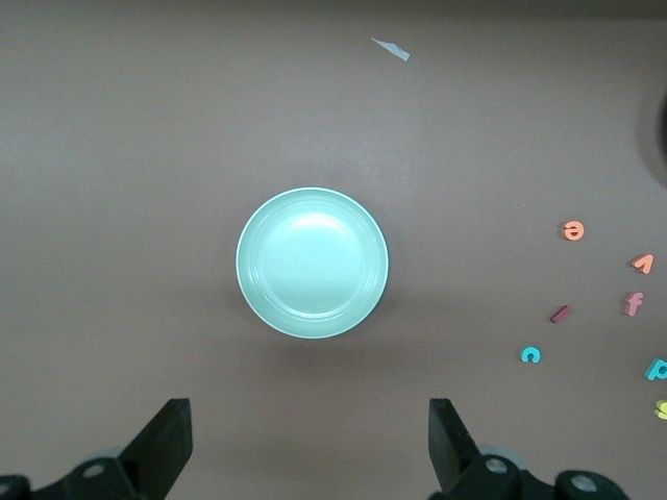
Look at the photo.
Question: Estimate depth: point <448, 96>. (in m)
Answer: 0.52 m.

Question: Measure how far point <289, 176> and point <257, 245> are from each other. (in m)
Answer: 0.10 m.

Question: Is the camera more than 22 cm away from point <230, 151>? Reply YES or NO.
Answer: YES.

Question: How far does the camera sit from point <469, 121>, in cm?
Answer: 53 cm.

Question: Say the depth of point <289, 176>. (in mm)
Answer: 538 mm.

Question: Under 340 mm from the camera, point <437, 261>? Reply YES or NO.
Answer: NO.

